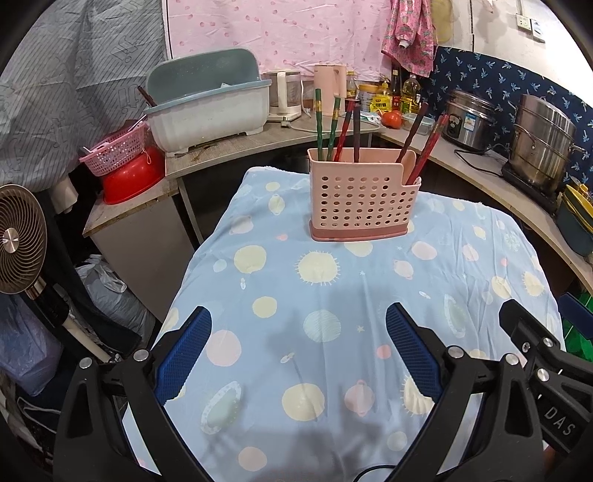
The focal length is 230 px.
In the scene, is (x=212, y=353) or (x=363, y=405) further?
(x=212, y=353)

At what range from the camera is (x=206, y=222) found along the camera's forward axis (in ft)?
2.964

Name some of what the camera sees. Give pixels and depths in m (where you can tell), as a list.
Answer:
- fan (20, 237)
- dish bin (208, 108): 0.540 m
- pink perforated utensil holder (361, 200): 0.340 m

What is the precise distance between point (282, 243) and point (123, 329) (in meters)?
0.768

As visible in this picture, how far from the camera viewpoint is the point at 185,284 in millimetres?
333

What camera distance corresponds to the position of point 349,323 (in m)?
0.277

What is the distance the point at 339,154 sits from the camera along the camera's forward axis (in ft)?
1.134

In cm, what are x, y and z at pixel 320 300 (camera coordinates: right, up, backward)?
(3.2, -8.2, -30.4)

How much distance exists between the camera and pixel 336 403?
0.200m

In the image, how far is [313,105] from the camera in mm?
911

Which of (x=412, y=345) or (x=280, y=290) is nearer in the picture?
(x=412, y=345)

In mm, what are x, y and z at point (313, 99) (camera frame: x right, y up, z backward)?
(75, 652, -907)

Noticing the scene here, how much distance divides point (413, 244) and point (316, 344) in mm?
247

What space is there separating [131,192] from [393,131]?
1.034m

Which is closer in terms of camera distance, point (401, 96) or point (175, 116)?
point (175, 116)

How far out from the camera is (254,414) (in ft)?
0.622

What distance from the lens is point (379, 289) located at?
1.021 feet

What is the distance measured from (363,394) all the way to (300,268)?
20.2 cm
